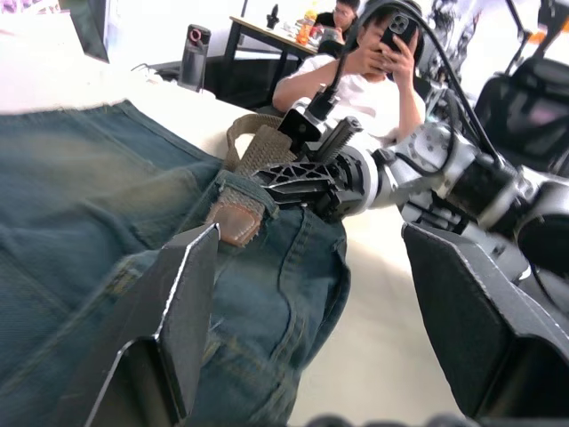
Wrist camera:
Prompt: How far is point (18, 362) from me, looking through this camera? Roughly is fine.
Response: ~16 centimetres

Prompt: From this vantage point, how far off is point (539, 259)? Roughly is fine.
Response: ~29 centimetres

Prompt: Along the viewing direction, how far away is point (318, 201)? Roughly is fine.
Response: ~30 centimetres

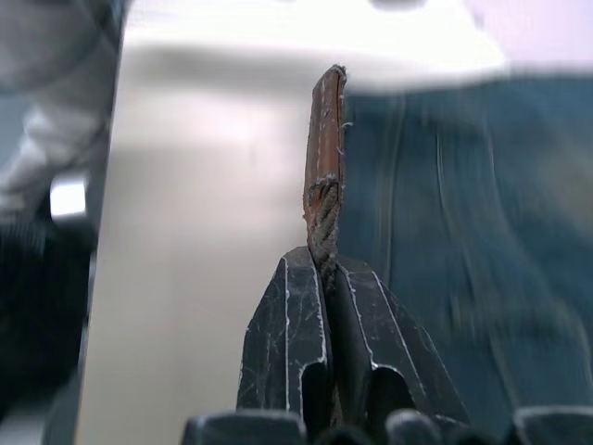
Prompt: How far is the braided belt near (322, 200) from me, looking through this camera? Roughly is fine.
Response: ~8 centimetres

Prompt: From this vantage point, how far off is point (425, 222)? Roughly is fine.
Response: ~24 centimetres

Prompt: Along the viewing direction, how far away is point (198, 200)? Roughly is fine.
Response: ~26 centimetres

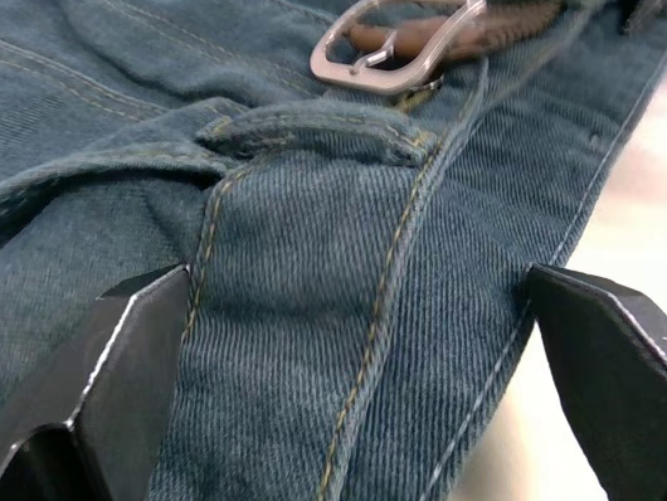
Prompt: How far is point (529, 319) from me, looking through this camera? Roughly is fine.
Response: ~10 centimetres

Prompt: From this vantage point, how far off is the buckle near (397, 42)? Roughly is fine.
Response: ~14 centimetres

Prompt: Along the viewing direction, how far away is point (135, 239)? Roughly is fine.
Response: ~10 centimetres

